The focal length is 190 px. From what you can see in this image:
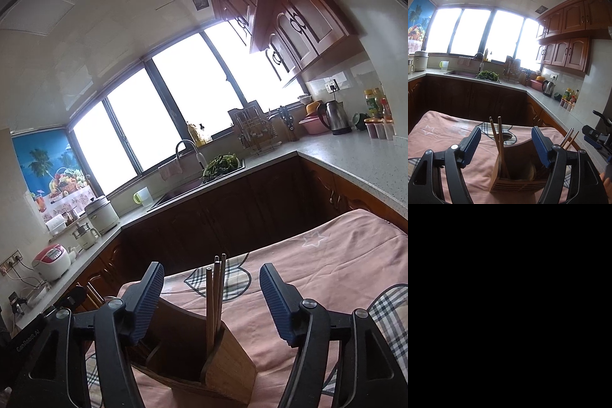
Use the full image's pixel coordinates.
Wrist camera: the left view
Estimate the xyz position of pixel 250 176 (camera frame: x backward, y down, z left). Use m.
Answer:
(-1.160, -0.170, -0.281)

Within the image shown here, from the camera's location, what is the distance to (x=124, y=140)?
6.517ft

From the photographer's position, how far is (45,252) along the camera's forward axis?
3.155 ft

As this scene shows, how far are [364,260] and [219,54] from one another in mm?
2045

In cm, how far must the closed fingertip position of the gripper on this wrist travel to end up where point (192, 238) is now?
128.9

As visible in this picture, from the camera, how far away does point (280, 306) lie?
7.7 cm

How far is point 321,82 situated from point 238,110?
0.772 metres

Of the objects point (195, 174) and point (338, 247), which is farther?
point (195, 174)

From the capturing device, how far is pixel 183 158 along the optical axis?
5.698 feet

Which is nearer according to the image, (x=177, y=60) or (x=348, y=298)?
(x=348, y=298)

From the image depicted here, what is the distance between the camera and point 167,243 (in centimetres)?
144.8

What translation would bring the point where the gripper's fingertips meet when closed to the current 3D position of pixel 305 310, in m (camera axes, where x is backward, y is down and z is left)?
(0.060, 0.002, -0.039)

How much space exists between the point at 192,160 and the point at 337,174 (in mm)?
1308

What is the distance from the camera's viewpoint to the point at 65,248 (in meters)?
1.374

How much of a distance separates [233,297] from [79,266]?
3.618 feet

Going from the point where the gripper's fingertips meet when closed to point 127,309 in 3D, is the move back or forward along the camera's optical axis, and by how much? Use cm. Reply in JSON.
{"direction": "back", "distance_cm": 5.3}

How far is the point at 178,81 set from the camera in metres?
1.696

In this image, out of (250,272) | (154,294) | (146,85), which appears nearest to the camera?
(154,294)

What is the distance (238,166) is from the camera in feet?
4.418

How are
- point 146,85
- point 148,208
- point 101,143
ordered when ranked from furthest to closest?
1. point 101,143
2. point 146,85
3. point 148,208

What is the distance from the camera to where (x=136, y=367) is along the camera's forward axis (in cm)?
17.4

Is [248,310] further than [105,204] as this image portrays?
No

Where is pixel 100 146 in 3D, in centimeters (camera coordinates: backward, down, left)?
(-206.7, -71.9, 127.6)

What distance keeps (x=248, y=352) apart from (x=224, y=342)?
128 millimetres

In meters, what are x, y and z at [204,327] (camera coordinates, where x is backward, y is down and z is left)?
(-0.167, 0.124, 0.000)

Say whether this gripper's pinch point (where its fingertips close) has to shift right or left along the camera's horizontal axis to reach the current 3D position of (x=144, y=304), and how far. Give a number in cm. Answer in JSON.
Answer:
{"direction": "left", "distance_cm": 3.5}

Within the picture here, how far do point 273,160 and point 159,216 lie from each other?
2.828 ft
